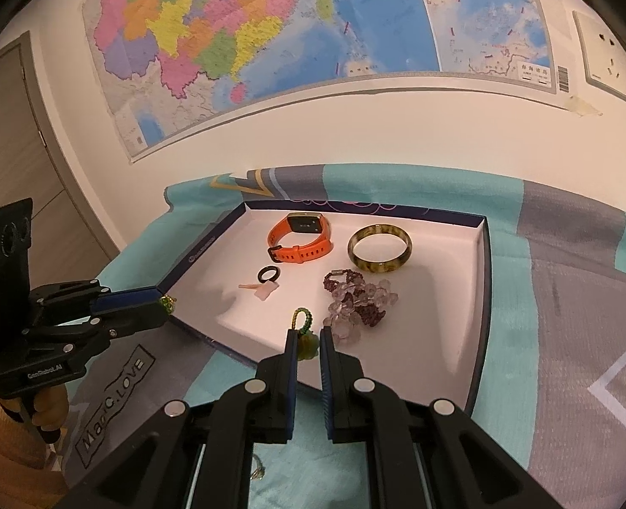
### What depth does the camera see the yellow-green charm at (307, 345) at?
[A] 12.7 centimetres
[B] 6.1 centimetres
A

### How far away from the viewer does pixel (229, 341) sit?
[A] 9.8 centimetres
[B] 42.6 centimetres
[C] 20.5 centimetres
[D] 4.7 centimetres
C

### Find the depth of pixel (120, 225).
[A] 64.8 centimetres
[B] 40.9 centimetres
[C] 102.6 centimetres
C

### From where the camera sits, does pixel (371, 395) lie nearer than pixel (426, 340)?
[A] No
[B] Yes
B

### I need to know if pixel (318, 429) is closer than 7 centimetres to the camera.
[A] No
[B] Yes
A

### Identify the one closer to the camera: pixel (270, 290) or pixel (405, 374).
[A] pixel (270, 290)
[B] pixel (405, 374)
B

